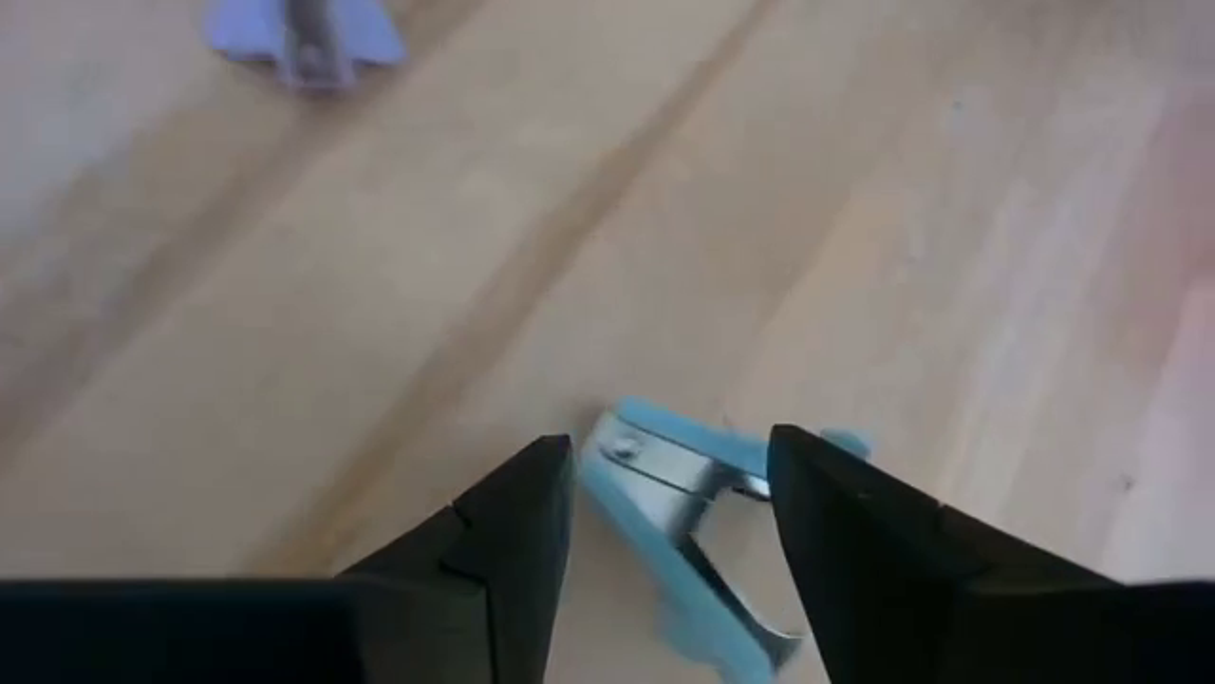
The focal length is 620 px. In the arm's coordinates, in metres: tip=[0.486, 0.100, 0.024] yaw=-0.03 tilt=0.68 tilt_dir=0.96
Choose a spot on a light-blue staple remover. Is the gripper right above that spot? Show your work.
Light-blue staple remover: pixel (676, 498)
Spot straight below the gripper: (643, 450)
Error right in the image: about 0.006 m
Error up in the image: about -0.009 m
Image right, in the arm's axes = (cos(yaw), sin(yaw)) = (cos(-0.03), sin(-0.03)) = (1.000, -0.030)
Image up, in the arm's axes = (-sin(yaw), cos(yaw)) = (0.030, 1.000)
Move = error right * image right + error up * image up = 0.006 * (1.000, -0.030) + (-0.009) * (0.030, 1.000) = (0.006, -0.009) m
New position = tip + move = (0.486, 0.100) + (0.006, -0.009) = (0.492, 0.091) m
Length of the move = sqrt(0.006^2 + (-0.009)^2) = 0.011 m
Lined up (within 0.02 m)? 0.011 < 0.02, so yes
